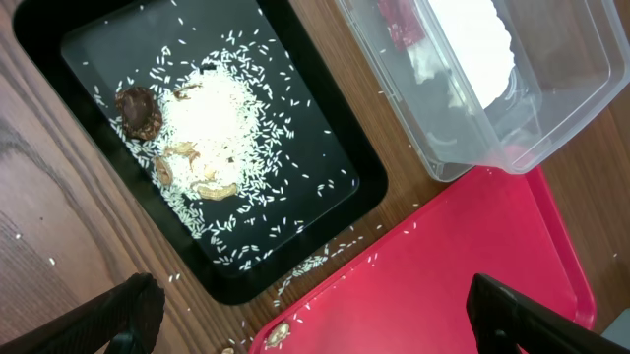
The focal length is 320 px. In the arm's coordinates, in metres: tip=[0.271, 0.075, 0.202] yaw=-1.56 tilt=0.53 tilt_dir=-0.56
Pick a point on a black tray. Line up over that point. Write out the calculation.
Black tray: at (77, 38)
Going straight down, the gripper lands at: (244, 209)
Gap right in the picture ≈ -0.134 m
Gap up in the picture ≈ 0.141 m
Picture right, in the arm's axes = (cos(yaw), sin(yaw)) = (cos(-1.56), sin(-1.56)) = (0.011, -1.000)
Picture up, in the arm's axes = (-sin(yaw), cos(yaw)) = (1.000, 0.011)
Move = gap right · picture right + gap up · picture up = -0.134 · (0.011, -1.000) + 0.141 · (1.000, 0.011) = (0.140, 0.136) m
New position = tip + move = (0.271, 0.075) + (0.140, 0.136) = (0.411, 0.211) m
Distance to move = √(0.140² + 0.136²) = 0.195 m
Lined up to begin with (within 0.02 m)? 0.195 ≥ 0.02, so no
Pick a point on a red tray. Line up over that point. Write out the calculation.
Red tray: at (386, 308)
Going straight down, the gripper lands at: (244, 209)
Gap right in the picture ≈ 0.152 m
Gap up in the picture ≈ -0.112 m
Picture right, in the arm's axes = (cos(yaw), sin(yaw)) = (cos(-1.56), sin(-1.56)) = (0.011, -1.000)
Picture up, in the arm's axes = (-sin(yaw), cos(yaw)) = (1.000, 0.011)
Move = gap right · picture right + gap up · picture up = 0.152 · (0.011, -1.000) + (-0.112) · (1.000, 0.011) = (-0.110, -0.153) m
New position = tip + move = (0.271, 0.075) + (-0.110, -0.153) = (0.161, -0.078) m
Distance to move = √((-0.110)² + (-0.153)²) = 0.188 m
Lined up to begin with (within 0.02 m)? 0.188 ≥ 0.02, so no
